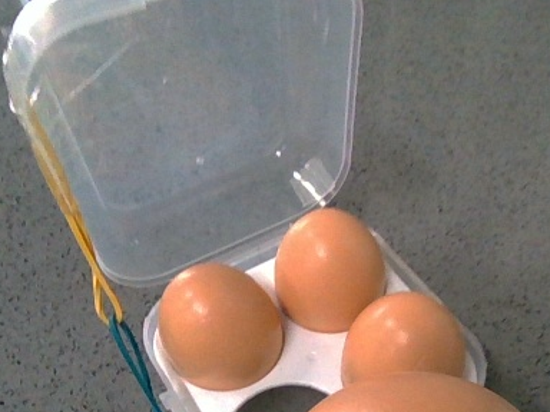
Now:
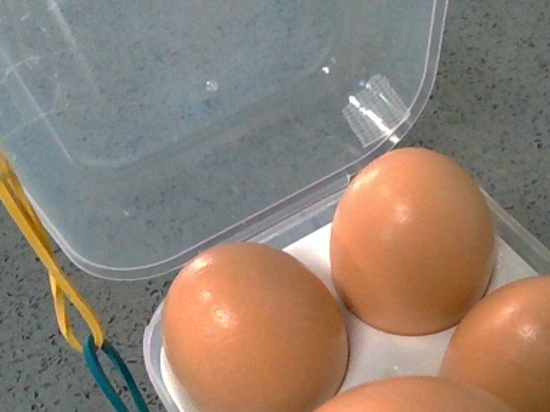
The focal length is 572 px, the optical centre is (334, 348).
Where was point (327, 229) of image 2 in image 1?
[273, 260]
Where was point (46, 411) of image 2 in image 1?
[62, 383]
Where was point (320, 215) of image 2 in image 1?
[270, 250]
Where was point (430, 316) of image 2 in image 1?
[338, 319]
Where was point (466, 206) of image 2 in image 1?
[362, 248]
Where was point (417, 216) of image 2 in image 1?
[332, 255]
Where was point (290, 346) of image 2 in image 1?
[241, 330]
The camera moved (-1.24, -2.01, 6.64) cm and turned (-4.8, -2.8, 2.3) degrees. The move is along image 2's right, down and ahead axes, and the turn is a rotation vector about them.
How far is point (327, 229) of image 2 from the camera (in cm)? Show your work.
Match in image 1: (273, 260)
Lens distortion: small
With the camera's turn undone = (273, 260) rotated by (4.8, 2.8, -2.3) degrees = (296, 213)
Disparity in x = 296 - 327 = -31 px
Pixels from centre = 296 - 334 = -38 px
Depth = (focal length * move right - pixels from centre * move ahead) / disparity = (572 * (-1.24) - (-38) * 6.64) / (-31) = (-709.28 - (-252.32)) / (-31) = -456.96 / (-31) = 14.7 cm
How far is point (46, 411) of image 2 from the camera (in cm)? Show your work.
Match in image 1: (62, 383)
Lens distortion: small
With the camera's turn undone = (62, 383) rotated by (4.8, 2.8, -2.3) degrees = (97, 345)
Disparity in y = 345 - 411 = -66 px
Pixels from centre = 345 - 348 = -3 px
Depth = (focal length * move down - pixels from centre * move ahead) / disparity = (572 * (-2.01) - (-3) * 6.64) / (-66) = (-1149.72 - (-19.92)) / (-66) = -1129.8 / (-66) = 17.1 cm
